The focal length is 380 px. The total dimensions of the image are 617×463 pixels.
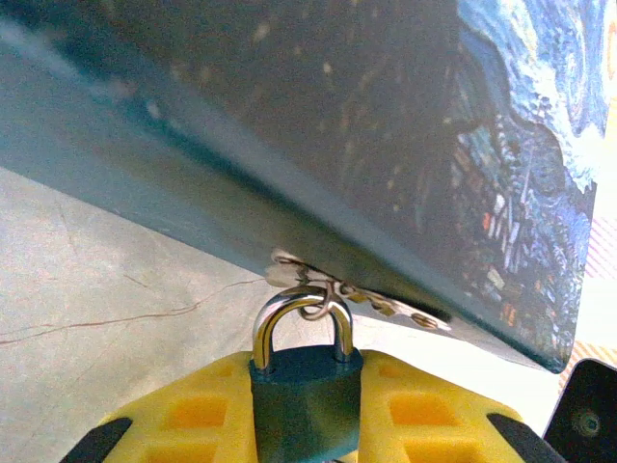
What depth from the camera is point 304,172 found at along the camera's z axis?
4.3cm

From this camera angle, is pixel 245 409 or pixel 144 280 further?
pixel 144 280

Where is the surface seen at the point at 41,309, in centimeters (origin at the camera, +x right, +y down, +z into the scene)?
(-5.6, 1.6, 8.1)

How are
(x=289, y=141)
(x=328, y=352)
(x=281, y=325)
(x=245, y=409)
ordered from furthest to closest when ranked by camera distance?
(x=281, y=325) > (x=328, y=352) > (x=245, y=409) > (x=289, y=141)

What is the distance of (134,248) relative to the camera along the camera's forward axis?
9.4 cm

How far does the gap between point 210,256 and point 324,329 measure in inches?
2.35

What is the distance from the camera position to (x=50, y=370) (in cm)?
8.3

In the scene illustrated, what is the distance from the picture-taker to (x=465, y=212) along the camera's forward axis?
6.6 cm

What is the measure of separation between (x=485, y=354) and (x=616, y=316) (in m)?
0.363

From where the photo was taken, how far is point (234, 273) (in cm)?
11.6

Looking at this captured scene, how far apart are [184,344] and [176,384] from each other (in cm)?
3.2

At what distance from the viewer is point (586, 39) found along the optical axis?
108 millimetres

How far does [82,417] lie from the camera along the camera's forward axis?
88 mm

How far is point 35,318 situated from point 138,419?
0.121 feet

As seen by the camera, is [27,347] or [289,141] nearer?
[289,141]

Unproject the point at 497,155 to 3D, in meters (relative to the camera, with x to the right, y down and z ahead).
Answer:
(0.040, -0.016, 0.076)

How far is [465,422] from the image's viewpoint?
6.2cm
